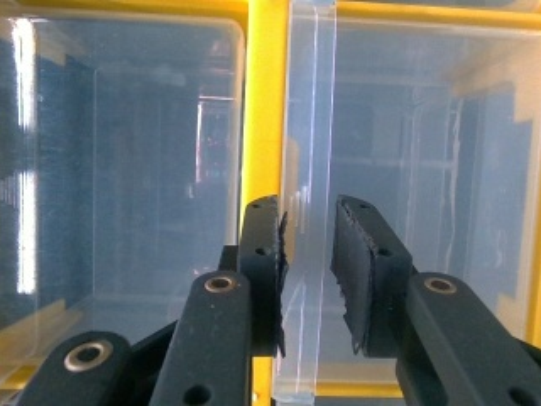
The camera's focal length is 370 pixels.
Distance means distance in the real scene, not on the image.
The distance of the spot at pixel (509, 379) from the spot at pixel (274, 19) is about 4.0 in.
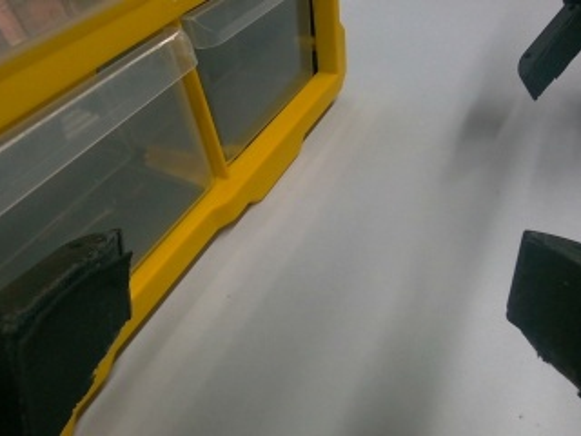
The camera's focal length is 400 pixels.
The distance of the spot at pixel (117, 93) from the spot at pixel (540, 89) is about 8.2 in.
